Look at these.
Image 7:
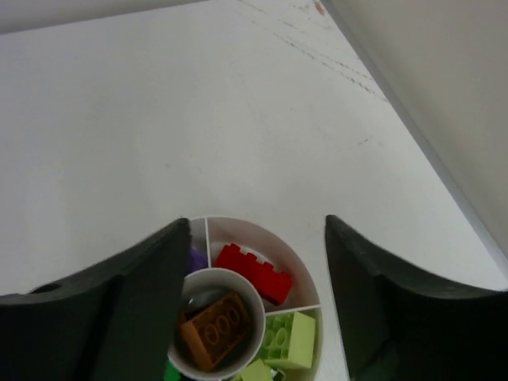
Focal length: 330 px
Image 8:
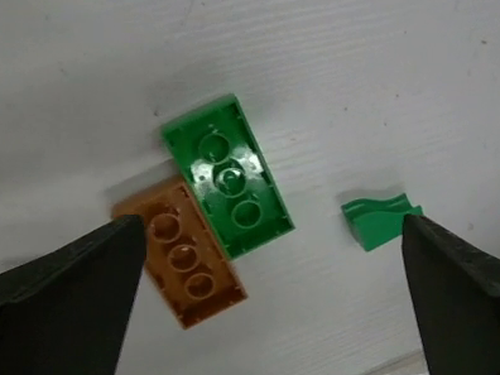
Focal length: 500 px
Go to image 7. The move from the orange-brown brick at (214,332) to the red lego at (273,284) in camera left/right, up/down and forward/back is 4 cm right, 2 cm up and 4 cm forward.
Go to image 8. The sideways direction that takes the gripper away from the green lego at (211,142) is right.
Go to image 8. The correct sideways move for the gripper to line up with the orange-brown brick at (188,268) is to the left.
